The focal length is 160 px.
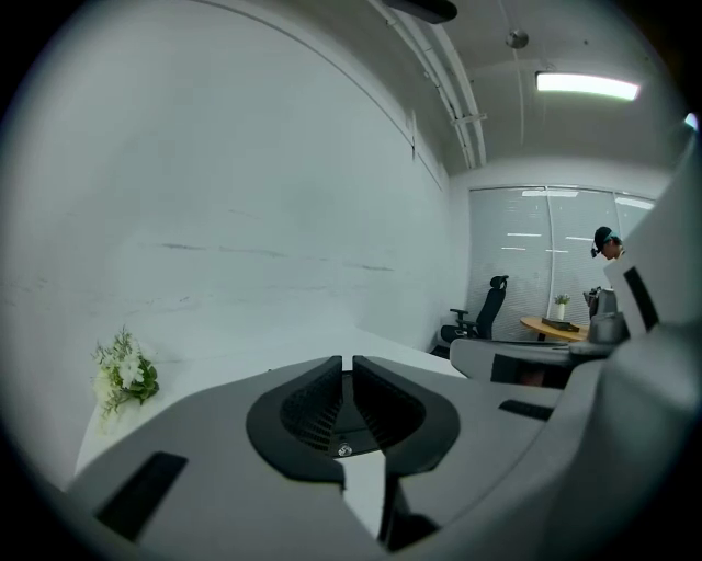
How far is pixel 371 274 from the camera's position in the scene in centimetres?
80.1

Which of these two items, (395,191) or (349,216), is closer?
(349,216)

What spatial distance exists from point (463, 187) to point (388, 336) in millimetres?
2490

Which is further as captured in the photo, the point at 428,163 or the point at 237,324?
the point at 428,163

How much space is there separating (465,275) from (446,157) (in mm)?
1978

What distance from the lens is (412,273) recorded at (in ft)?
3.87

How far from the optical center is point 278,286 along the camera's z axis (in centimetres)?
46.8

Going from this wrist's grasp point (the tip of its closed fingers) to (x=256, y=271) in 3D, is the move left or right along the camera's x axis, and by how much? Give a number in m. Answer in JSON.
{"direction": "left", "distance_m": 0.263}

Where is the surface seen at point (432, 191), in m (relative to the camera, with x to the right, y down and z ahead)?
(0.843, -0.887, 1.479)

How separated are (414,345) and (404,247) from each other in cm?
92.8

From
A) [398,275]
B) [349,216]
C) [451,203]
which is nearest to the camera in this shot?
[349,216]

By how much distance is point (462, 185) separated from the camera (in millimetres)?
2044

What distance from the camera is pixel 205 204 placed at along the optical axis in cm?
30.1

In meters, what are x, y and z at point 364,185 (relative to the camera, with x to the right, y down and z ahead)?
(0.068, -0.428, 0.709)

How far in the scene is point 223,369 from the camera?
31.2cm

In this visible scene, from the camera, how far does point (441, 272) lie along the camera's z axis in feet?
5.98

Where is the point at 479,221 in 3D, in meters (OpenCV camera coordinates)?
(1.820, -0.788, 1.916)

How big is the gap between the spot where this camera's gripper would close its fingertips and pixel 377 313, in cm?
79.6

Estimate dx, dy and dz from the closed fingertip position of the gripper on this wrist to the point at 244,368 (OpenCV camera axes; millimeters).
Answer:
(-270, 172, 230)

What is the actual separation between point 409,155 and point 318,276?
1.21 metres

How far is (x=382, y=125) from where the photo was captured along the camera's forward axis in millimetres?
789

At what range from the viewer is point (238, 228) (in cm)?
36.9

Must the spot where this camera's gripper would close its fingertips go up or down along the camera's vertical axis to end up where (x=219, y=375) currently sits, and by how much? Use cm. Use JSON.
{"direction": "down", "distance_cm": 17.1}

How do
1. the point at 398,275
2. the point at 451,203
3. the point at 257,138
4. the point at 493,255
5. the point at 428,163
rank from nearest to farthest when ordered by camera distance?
the point at 257,138 < the point at 398,275 < the point at 428,163 < the point at 493,255 < the point at 451,203

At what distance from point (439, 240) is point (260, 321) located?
72.04 inches

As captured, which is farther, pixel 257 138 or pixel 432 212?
pixel 432 212

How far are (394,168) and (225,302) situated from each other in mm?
1090
